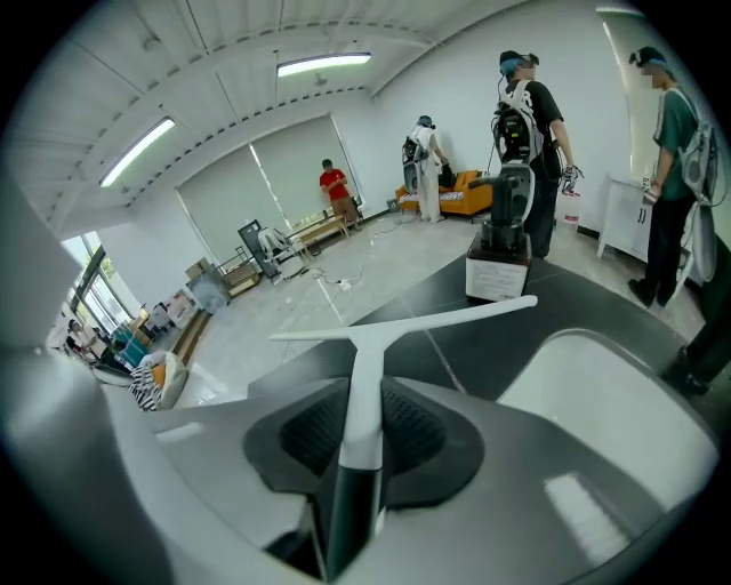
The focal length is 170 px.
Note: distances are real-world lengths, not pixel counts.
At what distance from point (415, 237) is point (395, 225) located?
874 mm

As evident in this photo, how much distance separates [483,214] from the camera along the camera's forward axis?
238.5 cm

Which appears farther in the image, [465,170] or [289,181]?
[289,181]

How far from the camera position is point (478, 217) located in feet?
7.682

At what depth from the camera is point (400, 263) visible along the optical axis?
2.005 metres

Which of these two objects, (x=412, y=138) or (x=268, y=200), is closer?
(x=412, y=138)

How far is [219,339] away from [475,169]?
4801 mm

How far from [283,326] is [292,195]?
3.087 m

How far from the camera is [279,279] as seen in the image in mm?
2996

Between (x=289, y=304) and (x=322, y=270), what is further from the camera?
(x=322, y=270)

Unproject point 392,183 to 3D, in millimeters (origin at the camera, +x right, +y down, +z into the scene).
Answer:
(719, -2790, 3959)

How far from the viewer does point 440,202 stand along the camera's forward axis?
2.519 meters

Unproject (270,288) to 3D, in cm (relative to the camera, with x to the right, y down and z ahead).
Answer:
(-166.3, -6.7, 283.1)

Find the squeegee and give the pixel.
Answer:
(362, 377)

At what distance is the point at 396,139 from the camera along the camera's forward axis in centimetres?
317.2

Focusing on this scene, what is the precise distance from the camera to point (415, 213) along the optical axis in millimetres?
3549

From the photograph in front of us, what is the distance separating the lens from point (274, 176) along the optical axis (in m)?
3.054

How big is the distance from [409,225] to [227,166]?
3.928 meters
